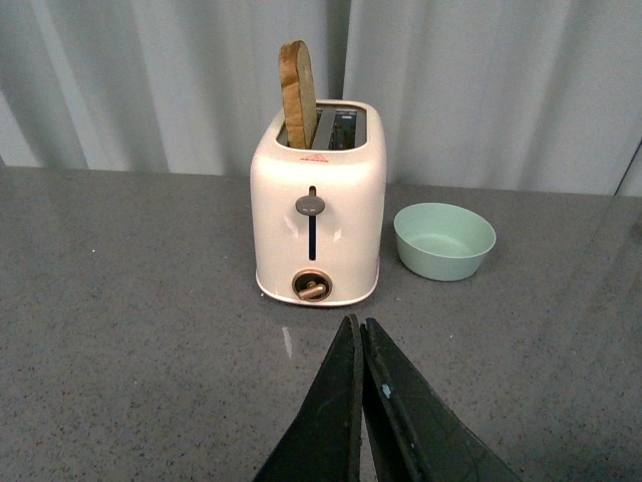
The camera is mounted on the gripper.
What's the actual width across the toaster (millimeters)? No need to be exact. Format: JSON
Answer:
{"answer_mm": 120}
